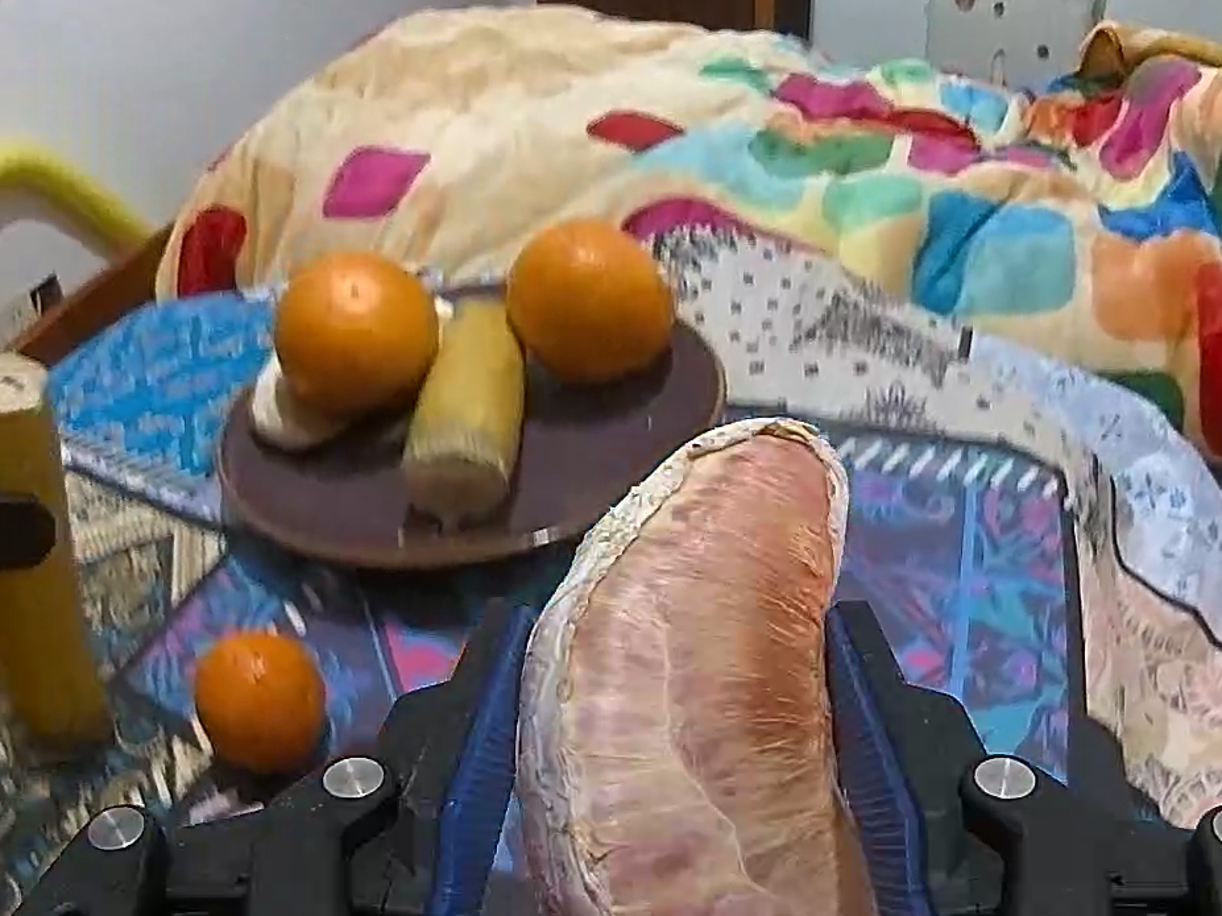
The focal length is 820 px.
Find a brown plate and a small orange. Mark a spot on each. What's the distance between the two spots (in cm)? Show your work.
Brown plate: at (338, 501), depth ≈ 26.5 cm
Small orange: at (587, 299), depth ≈ 29.1 cm
Offset across the image ≈ 11.1 cm
Depth offset = 29.1 - 26.5 = 2.6 cm
Distance = √(offset across the image² + depth offset²) = √(11.1² + 2.6²) = 11.4 cm
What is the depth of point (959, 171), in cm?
60.6
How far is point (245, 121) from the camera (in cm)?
152.3
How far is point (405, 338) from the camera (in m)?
0.277
